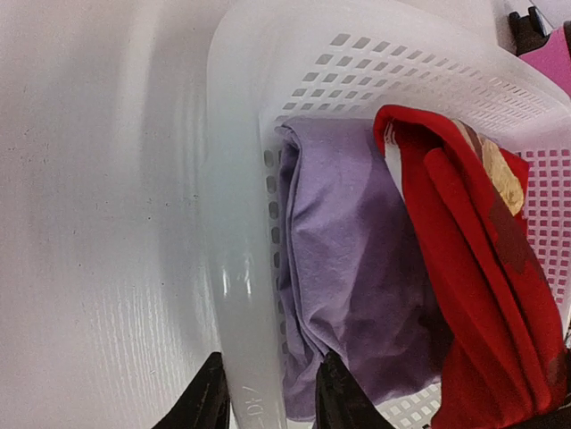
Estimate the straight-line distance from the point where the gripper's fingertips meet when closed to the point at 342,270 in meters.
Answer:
0.09

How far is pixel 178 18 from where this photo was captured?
16.4cm

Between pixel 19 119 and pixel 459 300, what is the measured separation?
26.0 cm

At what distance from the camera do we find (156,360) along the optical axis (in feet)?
0.56

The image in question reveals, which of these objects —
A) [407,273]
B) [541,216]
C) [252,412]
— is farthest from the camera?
[541,216]

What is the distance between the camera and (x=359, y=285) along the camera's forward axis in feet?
0.61

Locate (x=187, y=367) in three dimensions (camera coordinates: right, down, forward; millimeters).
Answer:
(-60, 104, 177)

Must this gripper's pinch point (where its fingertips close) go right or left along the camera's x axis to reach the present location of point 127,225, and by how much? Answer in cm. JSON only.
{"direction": "left", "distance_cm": 8.7}

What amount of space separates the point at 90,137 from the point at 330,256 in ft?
0.51

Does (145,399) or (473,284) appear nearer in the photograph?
(473,284)

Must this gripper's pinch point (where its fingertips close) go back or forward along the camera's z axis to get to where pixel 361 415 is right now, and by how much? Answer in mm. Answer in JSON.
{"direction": "back", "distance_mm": 35}

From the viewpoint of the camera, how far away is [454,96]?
0.16 metres

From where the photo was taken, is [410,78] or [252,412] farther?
[410,78]

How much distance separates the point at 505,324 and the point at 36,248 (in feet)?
0.82

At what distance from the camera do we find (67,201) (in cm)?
14.8

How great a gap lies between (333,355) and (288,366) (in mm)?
98

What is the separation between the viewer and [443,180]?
5.03 inches

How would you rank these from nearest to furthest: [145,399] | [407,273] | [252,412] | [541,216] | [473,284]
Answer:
1. [252,412]
2. [473,284]
3. [145,399]
4. [407,273]
5. [541,216]

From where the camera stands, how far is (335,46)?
10.7 centimetres

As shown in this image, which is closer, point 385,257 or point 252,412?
point 252,412

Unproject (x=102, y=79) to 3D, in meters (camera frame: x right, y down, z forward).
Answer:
(-0.106, -0.079, 0.151)

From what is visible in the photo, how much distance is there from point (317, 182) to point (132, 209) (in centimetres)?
10.5

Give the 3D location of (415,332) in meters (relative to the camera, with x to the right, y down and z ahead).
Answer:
(0.108, 0.096, 0.211)

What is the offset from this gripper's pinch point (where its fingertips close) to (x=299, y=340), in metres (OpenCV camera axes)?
(0.013, 0.022, 0.072)

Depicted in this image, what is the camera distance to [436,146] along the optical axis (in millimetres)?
135

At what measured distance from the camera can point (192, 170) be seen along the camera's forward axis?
0.572 feet

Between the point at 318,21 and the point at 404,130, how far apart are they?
77 millimetres
